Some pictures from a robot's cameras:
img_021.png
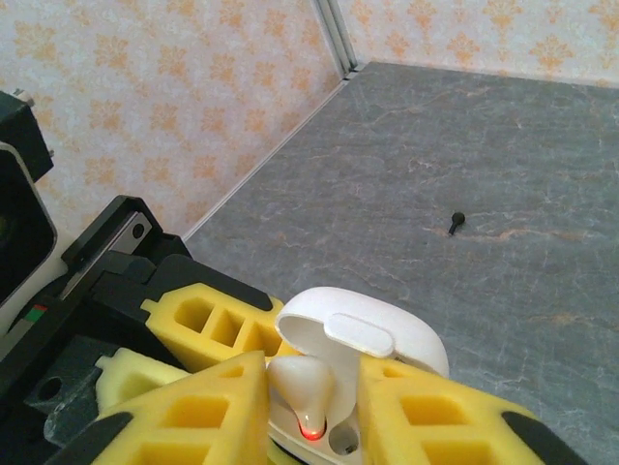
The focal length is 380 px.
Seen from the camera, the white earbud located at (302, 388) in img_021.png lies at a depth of 10 cm.
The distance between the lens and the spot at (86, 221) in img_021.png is 65 cm.
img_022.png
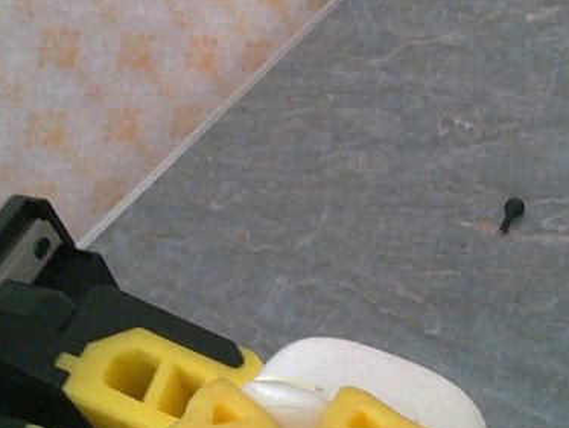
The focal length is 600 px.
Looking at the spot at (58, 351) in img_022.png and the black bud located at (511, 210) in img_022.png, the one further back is the black bud located at (511, 210) in img_022.png.
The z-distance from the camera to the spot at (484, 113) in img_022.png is 57 cm.
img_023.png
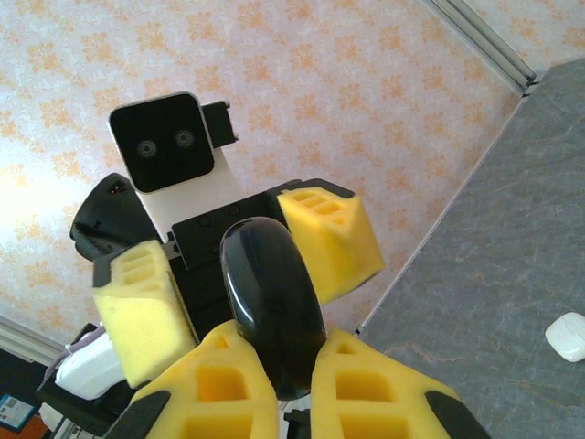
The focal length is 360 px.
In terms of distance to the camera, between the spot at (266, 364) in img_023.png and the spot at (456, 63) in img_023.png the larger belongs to the spot at (456, 63) in img_023.png.
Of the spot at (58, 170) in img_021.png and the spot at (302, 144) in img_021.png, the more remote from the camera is the spot at (302, 144) in img_021.png.
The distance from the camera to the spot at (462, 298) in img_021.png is 42 cm.
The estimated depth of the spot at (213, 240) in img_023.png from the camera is 17 cm.
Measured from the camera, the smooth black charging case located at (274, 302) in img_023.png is 8 cm away.
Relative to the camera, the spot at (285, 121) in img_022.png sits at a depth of 69 cm.
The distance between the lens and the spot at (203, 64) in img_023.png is 67 cm.
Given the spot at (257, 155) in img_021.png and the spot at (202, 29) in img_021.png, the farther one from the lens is the spot at (257, 155) in img_021.png.
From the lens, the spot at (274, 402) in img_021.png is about 10 cm away.
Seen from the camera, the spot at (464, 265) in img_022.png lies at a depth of 48 cm.
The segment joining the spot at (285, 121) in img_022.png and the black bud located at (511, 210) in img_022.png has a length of 30 cm.
